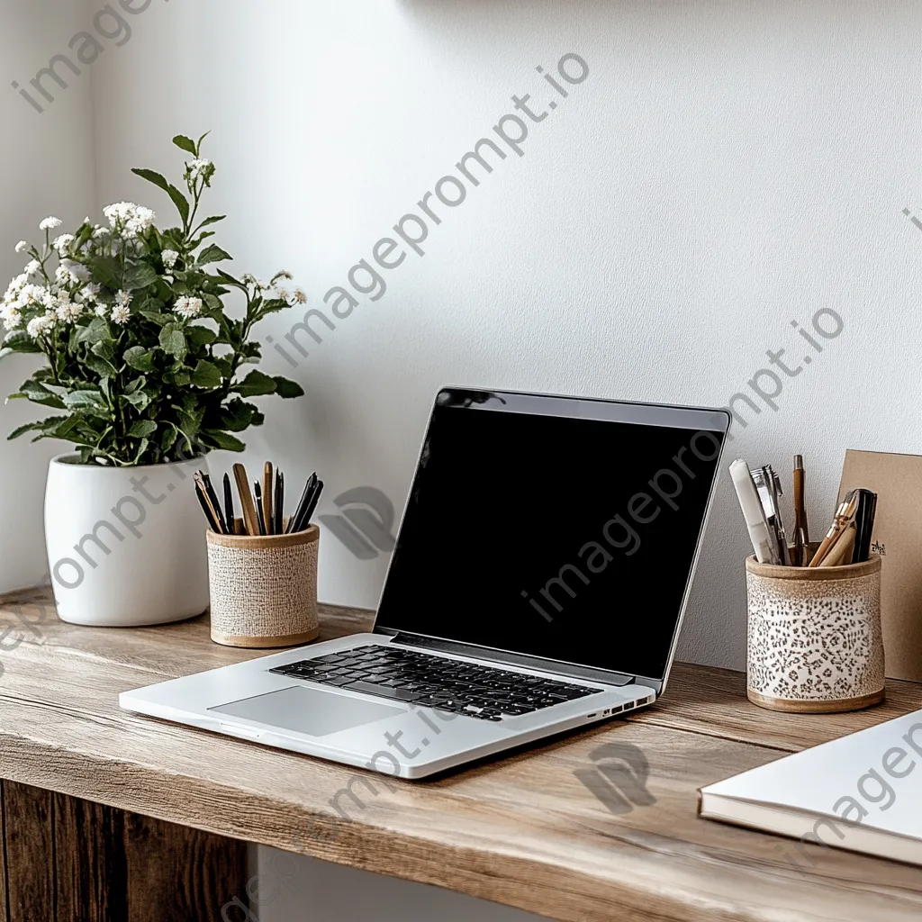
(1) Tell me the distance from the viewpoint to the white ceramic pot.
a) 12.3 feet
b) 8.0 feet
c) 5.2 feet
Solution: c
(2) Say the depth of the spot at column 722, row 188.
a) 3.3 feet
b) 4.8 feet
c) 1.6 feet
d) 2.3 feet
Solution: b
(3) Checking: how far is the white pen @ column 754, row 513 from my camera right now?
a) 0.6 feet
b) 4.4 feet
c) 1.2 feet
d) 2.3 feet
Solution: b
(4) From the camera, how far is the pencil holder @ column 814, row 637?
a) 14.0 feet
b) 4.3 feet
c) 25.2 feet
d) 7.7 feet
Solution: b
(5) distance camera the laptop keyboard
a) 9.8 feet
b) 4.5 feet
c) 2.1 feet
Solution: b
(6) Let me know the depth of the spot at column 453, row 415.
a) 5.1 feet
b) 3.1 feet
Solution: a
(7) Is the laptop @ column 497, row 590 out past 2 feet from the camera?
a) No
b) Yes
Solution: b
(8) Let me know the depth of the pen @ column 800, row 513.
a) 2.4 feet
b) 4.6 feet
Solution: b
